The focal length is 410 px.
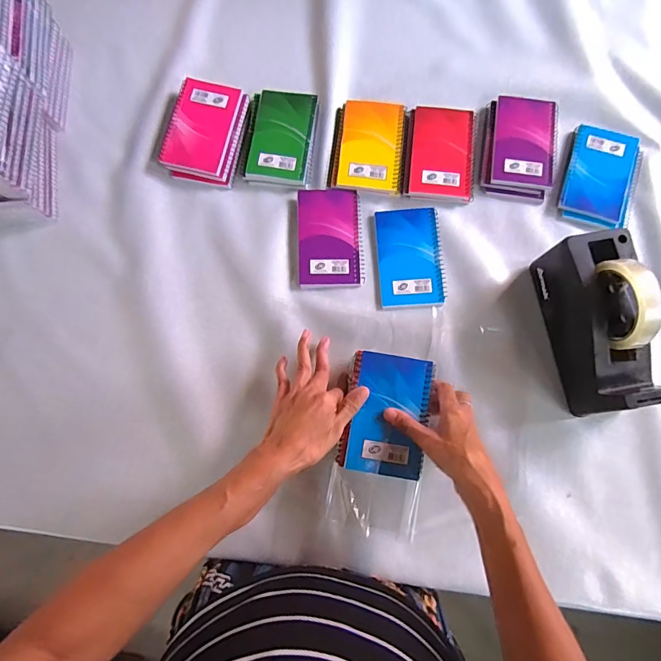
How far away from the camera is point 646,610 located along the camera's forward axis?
1.532ft

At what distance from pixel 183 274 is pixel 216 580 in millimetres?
362

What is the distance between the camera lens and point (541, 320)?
53.0 centimetres

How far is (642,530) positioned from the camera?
1.588ft

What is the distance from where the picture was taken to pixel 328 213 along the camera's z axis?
1.814 feet

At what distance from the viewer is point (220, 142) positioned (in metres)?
0.566

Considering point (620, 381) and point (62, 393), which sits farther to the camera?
point (62, 393)

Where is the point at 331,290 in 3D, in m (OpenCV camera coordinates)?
(0.002, -0.052, 0.543)

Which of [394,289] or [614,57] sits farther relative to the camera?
[614,57]

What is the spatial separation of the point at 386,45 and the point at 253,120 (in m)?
0.236

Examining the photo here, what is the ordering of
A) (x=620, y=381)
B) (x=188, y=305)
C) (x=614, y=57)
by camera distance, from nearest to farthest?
1. (x=620, y=381)
2. (x=188, y=305)
3. (x=614, y=57)

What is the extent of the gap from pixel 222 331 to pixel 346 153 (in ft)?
0.962

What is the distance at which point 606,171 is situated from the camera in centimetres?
56.7

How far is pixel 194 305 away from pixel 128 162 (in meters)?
0.227

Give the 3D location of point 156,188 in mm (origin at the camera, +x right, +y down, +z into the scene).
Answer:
(-237, -194, 564)

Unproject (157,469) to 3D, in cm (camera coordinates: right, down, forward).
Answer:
(-20.8, 16.8, 50.1)

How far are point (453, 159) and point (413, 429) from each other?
1.214ft

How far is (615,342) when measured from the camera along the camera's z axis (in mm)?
451

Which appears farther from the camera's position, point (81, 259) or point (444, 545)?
point (81, 259)

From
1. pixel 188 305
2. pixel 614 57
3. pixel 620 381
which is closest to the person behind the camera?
pixel 620 381

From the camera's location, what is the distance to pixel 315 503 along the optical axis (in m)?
0.489

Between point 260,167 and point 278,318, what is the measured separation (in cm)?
21.0

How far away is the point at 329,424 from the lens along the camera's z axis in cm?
42.2
